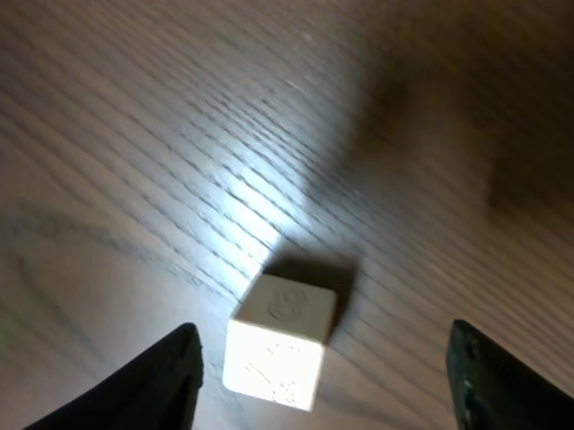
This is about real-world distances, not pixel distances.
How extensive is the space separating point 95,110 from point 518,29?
0.14 m

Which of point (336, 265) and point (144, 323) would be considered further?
point (144, 323)

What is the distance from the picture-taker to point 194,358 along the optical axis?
9.5 centimetres

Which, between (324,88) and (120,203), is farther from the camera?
(120,203)

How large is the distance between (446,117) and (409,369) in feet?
0.32

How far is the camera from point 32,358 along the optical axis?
0.20 meters

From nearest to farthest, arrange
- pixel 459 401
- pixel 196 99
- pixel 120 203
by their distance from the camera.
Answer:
1. pixel 459 401
2. pixel 196 99
3. pixel 120 203

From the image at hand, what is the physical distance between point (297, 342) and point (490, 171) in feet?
0.27

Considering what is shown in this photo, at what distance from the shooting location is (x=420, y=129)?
120 mm

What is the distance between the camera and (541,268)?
125mm

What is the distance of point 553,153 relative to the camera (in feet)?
0.37

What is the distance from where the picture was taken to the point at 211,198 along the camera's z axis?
0.476 feet

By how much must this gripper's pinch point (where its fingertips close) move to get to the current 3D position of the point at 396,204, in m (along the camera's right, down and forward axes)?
(0.030, -0.038, 0.035)

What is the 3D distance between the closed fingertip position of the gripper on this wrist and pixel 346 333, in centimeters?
6.1

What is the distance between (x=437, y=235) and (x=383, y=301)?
0.107 ft

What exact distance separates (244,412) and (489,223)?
5.35 inches

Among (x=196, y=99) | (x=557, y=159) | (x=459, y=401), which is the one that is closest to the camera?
(x=459, y=401)

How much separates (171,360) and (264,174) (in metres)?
0.07

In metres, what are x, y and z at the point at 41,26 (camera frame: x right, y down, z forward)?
(-0.083, -0.064, 0.137)

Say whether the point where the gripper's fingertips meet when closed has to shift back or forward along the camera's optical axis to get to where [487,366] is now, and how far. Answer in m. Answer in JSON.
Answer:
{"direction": "back", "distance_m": 0.023}

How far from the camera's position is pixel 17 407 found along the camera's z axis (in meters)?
0.22

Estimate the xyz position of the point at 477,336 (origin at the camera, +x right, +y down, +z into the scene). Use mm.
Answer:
(41, 26, 80)

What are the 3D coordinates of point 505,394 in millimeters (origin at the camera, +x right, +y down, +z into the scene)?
(39, 32, 65)

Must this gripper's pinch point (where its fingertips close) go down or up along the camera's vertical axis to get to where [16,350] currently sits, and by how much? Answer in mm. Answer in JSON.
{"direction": "down", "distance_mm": 32}

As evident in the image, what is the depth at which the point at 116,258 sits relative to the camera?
0.541 ft

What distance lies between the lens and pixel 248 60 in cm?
12.5
